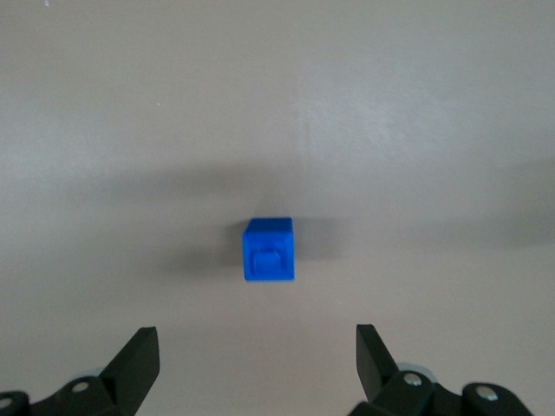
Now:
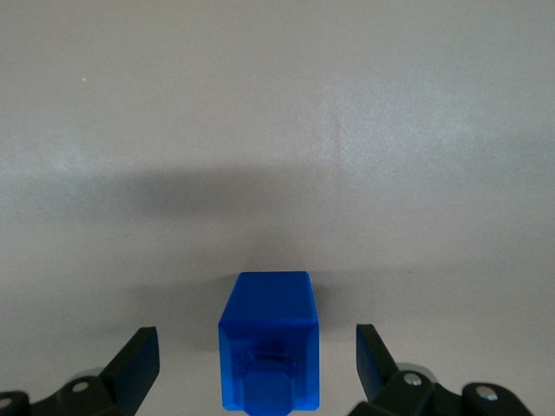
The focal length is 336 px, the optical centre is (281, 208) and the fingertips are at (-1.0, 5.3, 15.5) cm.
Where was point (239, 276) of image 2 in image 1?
[250, 220]
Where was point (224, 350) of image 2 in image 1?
[244, 248]
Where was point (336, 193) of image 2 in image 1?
[307, 170]
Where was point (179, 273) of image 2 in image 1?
[212, 219]
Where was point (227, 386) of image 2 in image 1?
[247, 264]
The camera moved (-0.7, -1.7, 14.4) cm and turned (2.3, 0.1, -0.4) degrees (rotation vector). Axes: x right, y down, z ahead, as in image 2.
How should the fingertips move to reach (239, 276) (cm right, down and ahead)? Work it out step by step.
Match in image 1: (250, 220)
Lens distortion: small
Without the rotation = (250, 220) rotated by (-2.3, -0.1, 0.4) degrees = (249, 233)
Parallax in y = 233 - 276 = -43 px
Pixels from centre = 233 - 208 = 25 px
Depth = (focal length * move down - pixels from centre * move ahead) / parallax = (336 * (-1.7) - 25 * 14.4) / (-43) = (-571.2 - 360) / (-43) = -931.2 / (-43) = 21.7 cm
Right of the camera = (x - centre x) * depth / focal length = (239 - 281) * 21.7 / 336 = -2.7 cm
Down from the camera = (y - centre y) * depth / focal length = (276 - 208) * 21.7 / 336 = 4.4 cm
From the fingertips = (right, down, depth) - fingertips = (-2.7, 4.4, 21.7) - (-1.0, 5.3, 15.5) = (-1.7, -0.9, 6.2) cm
Would closing now pinch that exact spot? no
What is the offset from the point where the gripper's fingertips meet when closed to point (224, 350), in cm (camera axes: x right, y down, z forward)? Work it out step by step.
Match in image 1: (244, 248)
Lens distortion: small
Without the rotation = (244, 248) rotated by (-2.3, -0.1, 0.4) degrees = (243, 261)
Parallax in y = 261 - 350 = -89 px
Pixels from centre = 261 - 208 = 53 px
Depth = (focal length * move down - pixels from centre * move ahead) / parallax = (336 * (-1.7) - 53 * 14.4) / (-89) = (-571.2 - 763.2) / (-89) = -1334.4 / (-89) = 15.0 cm
Right of the camera = (x - centre x) * depth / focal length = (224 - 281) * 15.0 / 336 = -2.5 cm
Down from the camera = (y - centre y) * depth / focal length = (350 - 208) * 15.0 / 336 = 6.3 cm
From the fingertips = (right, down, depth) - fingertips = (-2.5, 6.3, 15.0) - (-1.0, 5.3, 15.5) = (-1.5, 1.0, -0.5) cm
Would closing now pinch that exact spot? yes
